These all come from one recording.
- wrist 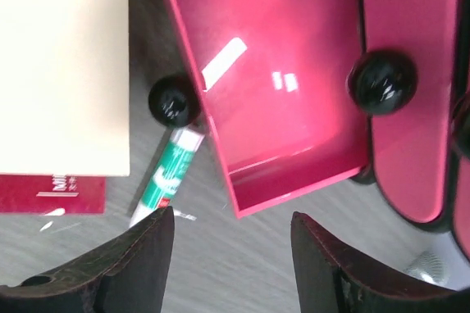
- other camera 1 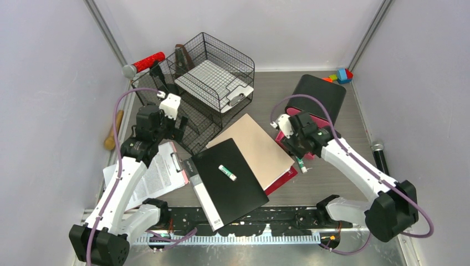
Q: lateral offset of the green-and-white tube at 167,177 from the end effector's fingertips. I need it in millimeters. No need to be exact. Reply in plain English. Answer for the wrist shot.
Approximately 43 mm left.
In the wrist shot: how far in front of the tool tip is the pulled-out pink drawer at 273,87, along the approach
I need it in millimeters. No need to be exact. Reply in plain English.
120 mm ahead.
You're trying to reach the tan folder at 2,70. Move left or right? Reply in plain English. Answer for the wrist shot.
Left, that's it.
